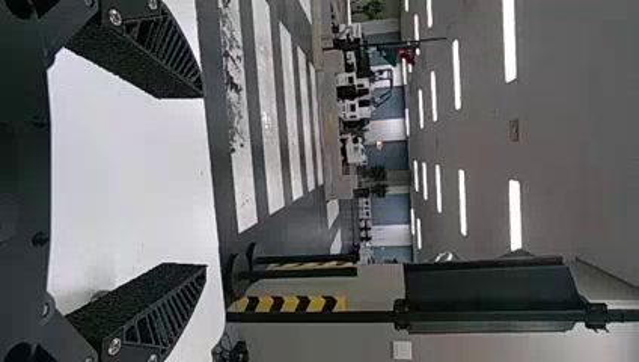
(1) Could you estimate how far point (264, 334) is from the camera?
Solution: Its depth is about 236.1 centimeters.
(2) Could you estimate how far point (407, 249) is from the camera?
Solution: Its depth is about 1405.9 centimeters.
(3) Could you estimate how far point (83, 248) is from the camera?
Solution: Its depth is about 34.8 centimeters.
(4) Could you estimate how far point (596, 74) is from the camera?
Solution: Its depth is about 237.8 centimeters.
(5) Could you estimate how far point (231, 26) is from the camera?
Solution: Its depth is about 257.5 centimeters.
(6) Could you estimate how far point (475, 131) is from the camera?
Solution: Its depth is about 521.2 centimeters.
